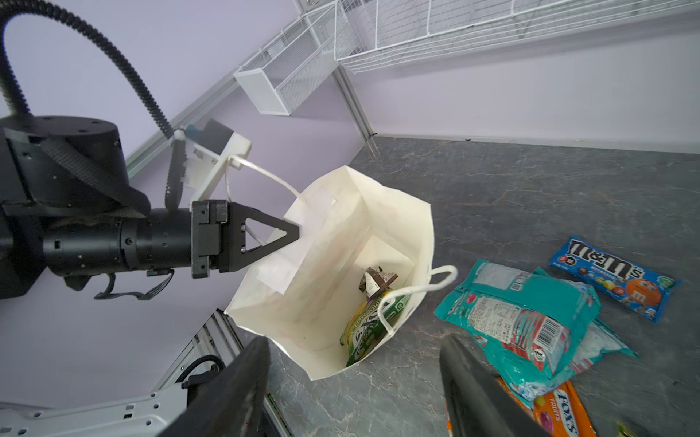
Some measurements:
Sliding the dark-brown bar at pixel [378, 281] straight sideways in the image until it meets the teal packet at pixel [518, 314], which direction would it travel: right or left? -> Right.
To tow the teal packet at pixel [518, 314] over to the dark-brown bar at pixel [378, 281], which way should the robot drag it, right or left? -> Left.
